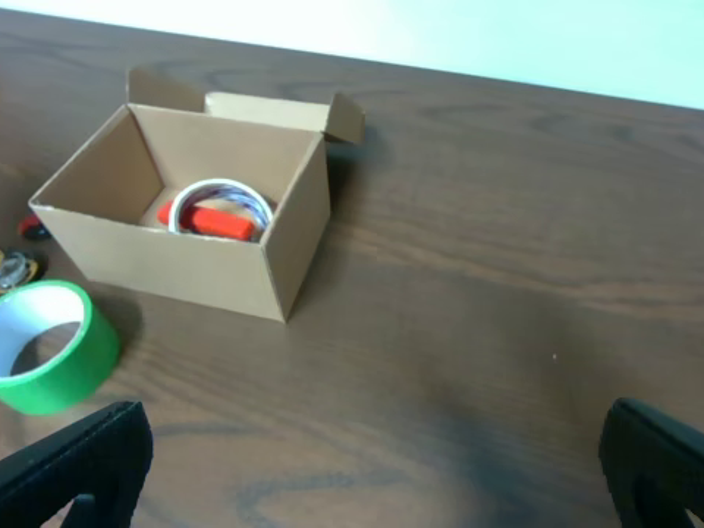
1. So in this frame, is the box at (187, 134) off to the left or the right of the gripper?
left
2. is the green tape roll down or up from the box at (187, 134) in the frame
down
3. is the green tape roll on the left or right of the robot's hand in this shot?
left
